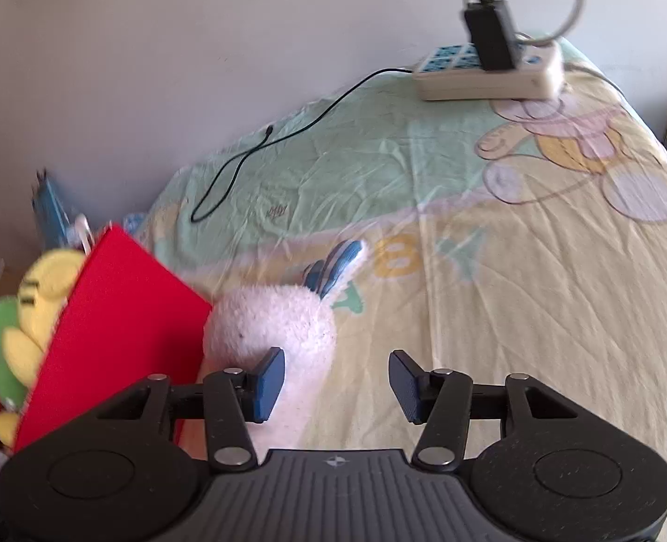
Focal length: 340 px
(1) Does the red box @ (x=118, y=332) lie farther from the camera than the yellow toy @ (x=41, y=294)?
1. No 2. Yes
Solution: 2
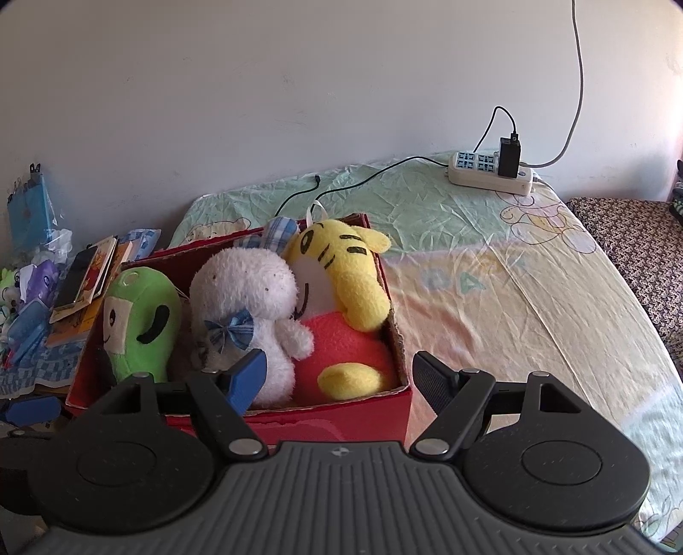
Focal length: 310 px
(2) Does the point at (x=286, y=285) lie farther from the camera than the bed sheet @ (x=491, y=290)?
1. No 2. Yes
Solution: 1
